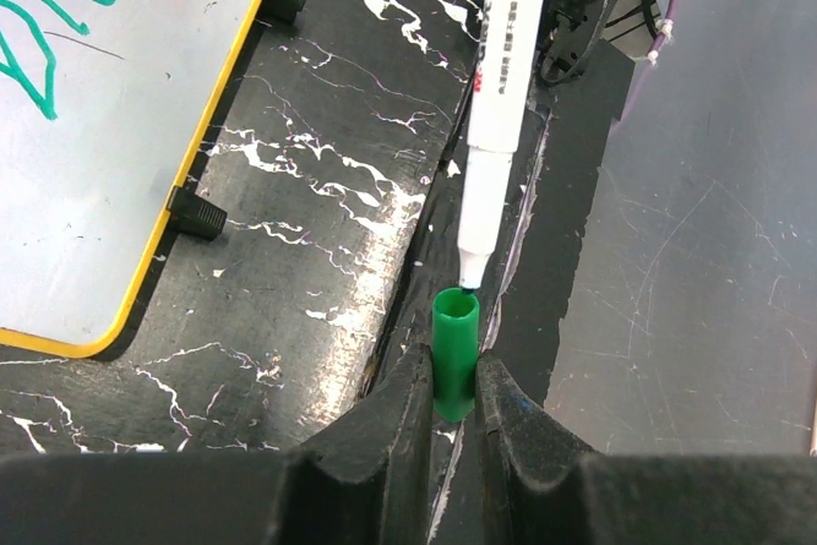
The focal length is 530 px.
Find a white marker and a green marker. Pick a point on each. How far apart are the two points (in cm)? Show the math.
White marker: at (504, 52), depth ~ 9.1 cm
Green marker: at (453, 315), depth ~ 13.0 cm
Offset in the image plane ~ 4.8 cm
Depth offset = 13.0 - 9.1 = 3.9 cm
Distance = sqrt(offset in the image plane**2 + depth offset**2) = sqrt(4.8**2 + 3.9**2) = 6.2 cm
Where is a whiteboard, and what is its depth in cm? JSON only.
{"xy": [82, 97], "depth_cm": 21.0}
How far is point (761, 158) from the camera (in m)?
0.511
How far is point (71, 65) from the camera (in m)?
0.203
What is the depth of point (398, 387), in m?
0.107
